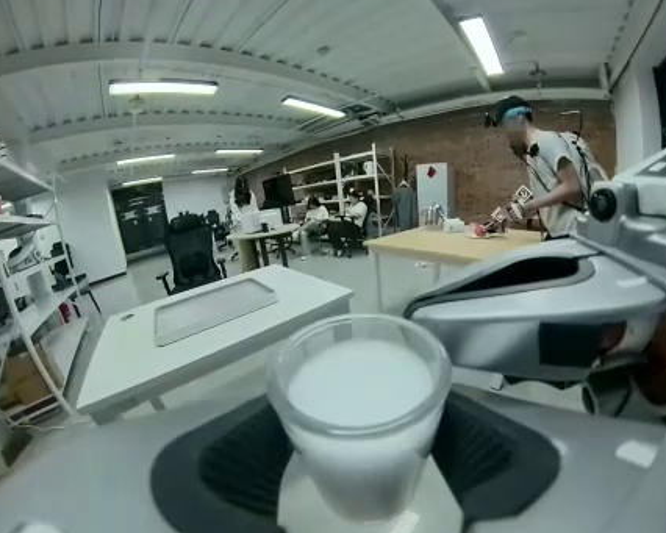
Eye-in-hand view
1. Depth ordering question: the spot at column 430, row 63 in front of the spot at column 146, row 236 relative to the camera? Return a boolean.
True
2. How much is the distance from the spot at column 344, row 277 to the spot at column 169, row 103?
About 3.25 metres
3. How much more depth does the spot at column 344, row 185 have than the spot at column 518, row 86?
About 2.27 metres
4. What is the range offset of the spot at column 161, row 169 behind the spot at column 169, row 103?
About 2.26 metres
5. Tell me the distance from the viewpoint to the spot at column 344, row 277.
About 2.76 metres
